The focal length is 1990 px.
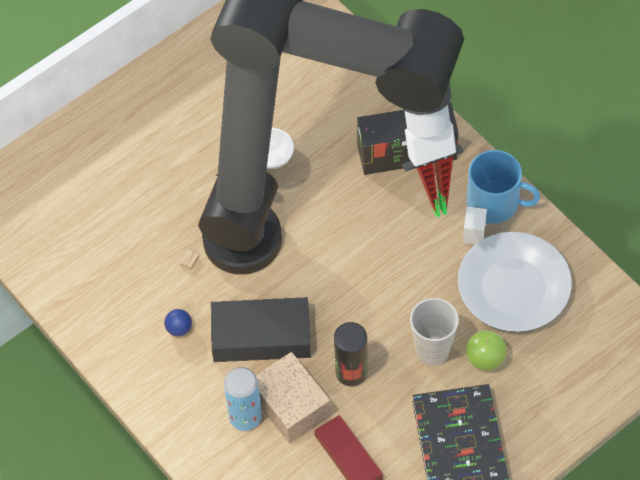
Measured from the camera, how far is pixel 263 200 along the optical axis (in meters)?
3.267

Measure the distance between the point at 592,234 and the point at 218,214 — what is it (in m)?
1.124

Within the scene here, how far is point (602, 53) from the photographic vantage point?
14.149ft

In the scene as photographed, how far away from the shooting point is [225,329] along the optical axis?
3.257 m

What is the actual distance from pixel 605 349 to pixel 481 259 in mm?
258

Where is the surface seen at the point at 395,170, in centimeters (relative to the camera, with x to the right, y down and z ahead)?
(13.1, -12.1, 345.9)

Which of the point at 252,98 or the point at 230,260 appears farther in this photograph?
the point at 230,260

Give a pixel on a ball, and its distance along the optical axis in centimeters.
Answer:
(178, 322), 327.2 centimeters

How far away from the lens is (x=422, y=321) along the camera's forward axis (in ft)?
10.645

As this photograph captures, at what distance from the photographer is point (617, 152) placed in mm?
4186

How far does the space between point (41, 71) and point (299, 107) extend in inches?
18.05

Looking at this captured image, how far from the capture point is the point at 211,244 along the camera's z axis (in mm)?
3354

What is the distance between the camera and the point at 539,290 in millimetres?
3330

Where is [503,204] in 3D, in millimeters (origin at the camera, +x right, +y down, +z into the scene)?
(309, -60, 3350)

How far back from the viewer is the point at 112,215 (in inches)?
134.96

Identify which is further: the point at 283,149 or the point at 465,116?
the point at 465,116

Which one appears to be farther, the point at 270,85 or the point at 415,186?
the point at 415,186

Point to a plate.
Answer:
[514,281]

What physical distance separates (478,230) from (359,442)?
0.427m
